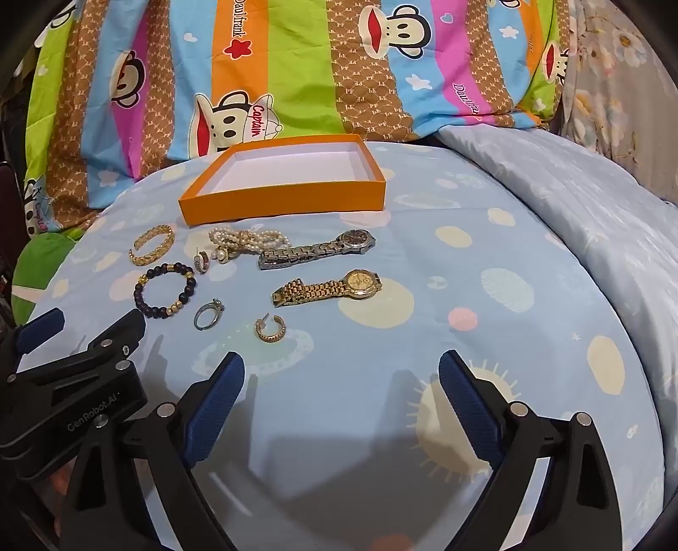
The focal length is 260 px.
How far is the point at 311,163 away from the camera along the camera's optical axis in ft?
1.157

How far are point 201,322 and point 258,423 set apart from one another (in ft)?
0.268

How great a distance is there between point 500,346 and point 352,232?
5.68 inches

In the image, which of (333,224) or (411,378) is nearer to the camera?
(411,378)

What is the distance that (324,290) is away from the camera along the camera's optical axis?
0.574 ft

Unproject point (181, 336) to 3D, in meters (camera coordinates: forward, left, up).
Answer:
(0.151, 0.107, -0.034)

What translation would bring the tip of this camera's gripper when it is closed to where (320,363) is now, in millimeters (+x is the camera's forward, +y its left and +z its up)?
(11, 12, -6)

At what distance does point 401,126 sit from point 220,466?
1.848 ft

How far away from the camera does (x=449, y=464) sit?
97 millimetres

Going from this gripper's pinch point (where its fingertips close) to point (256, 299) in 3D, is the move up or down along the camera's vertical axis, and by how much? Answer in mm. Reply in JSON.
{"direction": "up", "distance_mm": 27}

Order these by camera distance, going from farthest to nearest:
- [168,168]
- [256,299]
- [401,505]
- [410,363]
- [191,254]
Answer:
[168,168]
[191,254]
[256,299]
[410,363]
[401,505]

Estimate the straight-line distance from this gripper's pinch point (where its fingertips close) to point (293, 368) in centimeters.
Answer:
3.0

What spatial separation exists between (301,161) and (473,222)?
0.258 m

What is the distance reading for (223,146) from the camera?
0.461 metres

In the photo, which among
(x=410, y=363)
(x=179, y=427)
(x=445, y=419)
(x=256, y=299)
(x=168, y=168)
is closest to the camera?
(x=179, y=427)

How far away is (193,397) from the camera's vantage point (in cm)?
7.4

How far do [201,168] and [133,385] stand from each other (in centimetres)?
40.9

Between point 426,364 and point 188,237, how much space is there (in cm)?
24.1

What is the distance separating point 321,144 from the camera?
383 millimetres

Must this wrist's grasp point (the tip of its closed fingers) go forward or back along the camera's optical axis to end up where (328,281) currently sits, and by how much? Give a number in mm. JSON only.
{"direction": "forward", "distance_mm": 51}

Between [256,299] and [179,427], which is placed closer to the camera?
[179,427]

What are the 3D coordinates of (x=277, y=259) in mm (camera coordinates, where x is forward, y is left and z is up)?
(192, 47, 19)

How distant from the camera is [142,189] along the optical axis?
351 millimetres

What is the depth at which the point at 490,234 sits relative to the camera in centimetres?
22.6

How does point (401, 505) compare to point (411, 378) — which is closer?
point (401, 505)

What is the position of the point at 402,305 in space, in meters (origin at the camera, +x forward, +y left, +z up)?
(0.167, -0.040, -0.013)

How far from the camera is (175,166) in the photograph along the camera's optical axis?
40.6cm
